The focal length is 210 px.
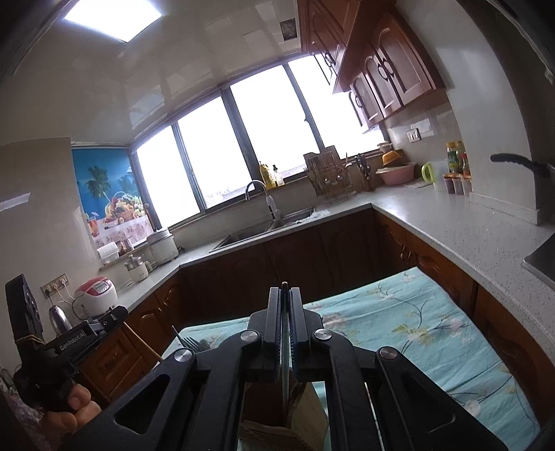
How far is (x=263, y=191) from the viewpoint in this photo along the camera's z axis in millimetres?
1772

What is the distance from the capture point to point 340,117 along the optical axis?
63.77 inches

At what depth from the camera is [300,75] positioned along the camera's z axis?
5.076 ft

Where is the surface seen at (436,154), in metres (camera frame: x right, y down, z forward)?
(0.931, -0.500, 0.962)

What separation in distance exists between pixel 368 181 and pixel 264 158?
923 mm

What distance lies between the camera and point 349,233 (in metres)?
1.172

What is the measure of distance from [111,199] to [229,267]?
139.3 centimetres

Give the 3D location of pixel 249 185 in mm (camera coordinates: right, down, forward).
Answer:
(-264, -423, 1706)

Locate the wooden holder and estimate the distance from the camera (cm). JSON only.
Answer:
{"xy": [305, 416], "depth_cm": 16.0}

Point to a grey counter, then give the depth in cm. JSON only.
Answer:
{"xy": [461, 228], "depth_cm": 48.1}

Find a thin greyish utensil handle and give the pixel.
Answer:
[284,378]

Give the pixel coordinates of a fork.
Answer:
[188, 341]

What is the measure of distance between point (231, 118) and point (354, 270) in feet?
5.432

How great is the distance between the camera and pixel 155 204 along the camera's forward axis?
204.4 centimetres

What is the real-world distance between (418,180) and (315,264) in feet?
2.891

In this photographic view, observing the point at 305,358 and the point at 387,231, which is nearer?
the point at 305,358

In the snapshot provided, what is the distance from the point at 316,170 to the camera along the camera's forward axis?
1.491 m

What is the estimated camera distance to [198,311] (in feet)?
4.841

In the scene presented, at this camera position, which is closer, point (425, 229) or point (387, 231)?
point (425, 229)

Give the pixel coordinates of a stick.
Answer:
(144,341)

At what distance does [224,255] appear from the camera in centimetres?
133.2

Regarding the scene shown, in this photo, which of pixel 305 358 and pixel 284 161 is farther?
pixel 284 161
